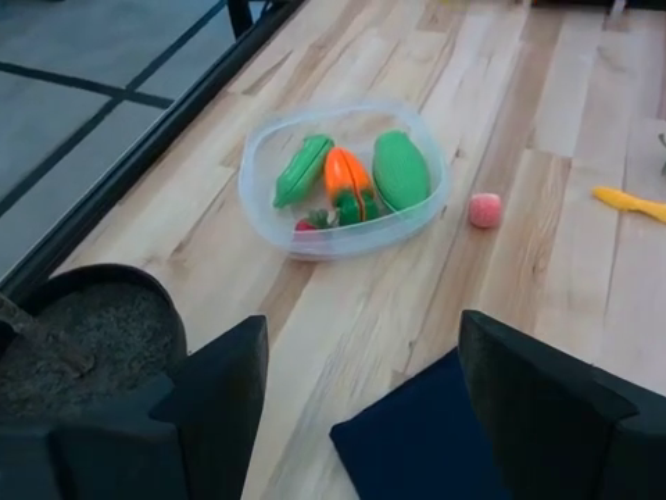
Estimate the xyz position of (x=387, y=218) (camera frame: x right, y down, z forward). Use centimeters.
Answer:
(4.1, -2.3, 34.0)

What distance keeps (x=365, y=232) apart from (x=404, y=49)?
0.339m

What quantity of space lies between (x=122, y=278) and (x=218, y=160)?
0.741 ft

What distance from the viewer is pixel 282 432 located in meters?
0.304

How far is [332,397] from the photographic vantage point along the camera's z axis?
1.036 feet

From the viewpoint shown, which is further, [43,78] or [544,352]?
[43,78]

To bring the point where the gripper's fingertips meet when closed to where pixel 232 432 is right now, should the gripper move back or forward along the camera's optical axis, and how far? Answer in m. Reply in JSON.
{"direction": "back", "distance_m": 0.032}

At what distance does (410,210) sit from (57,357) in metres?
0.248

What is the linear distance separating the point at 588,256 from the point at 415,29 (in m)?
0.390

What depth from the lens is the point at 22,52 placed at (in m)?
2.591

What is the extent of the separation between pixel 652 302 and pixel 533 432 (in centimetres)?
33.3

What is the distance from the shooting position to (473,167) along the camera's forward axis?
439 mm

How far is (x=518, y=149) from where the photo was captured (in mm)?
448

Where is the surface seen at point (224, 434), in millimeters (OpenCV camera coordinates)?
(-18, 30, 73)

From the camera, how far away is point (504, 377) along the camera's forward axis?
0.274 ft

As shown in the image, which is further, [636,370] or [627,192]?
[627,192]

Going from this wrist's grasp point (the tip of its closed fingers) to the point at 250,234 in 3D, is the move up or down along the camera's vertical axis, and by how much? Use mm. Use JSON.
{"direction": "up", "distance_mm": 35}

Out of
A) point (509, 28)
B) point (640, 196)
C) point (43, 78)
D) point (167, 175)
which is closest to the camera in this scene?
point (640, 196)

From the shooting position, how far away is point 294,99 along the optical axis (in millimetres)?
532

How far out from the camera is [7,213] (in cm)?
178.5

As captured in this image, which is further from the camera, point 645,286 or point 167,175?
point 167,175

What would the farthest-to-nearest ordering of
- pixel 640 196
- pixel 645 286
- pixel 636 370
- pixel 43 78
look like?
pixel 43 78, pixel 640 196, pixel 645 286, pixel 636 370

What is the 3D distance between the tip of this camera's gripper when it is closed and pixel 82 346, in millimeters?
222

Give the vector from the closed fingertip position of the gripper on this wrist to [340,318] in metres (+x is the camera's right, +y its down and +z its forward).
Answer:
(-0.001, 0.034, 0.243)

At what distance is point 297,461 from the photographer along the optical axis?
0.292m

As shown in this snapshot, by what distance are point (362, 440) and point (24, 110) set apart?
2642mm

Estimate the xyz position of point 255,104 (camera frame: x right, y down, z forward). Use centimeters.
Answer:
(-9.2, -17.2, 53.1)
